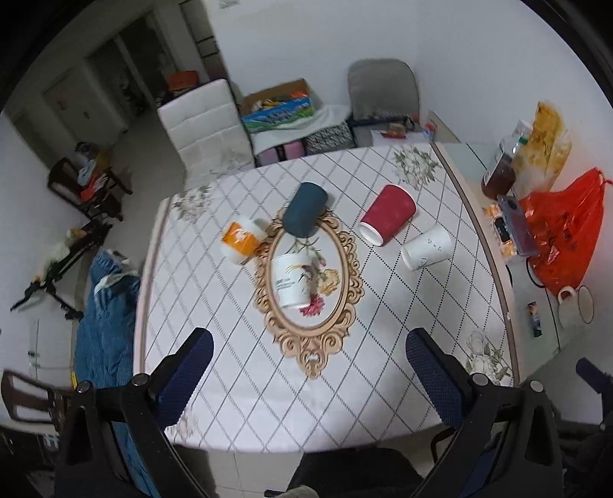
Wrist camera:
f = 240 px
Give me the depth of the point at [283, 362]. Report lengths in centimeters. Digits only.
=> 40.0
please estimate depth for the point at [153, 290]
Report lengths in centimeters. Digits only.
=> 50.6
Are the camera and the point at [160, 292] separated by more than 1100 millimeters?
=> no
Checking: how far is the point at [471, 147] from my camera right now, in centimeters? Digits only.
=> 57.1
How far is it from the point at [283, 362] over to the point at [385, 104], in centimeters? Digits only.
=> 128.9
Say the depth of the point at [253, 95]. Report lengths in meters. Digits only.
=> 1.009
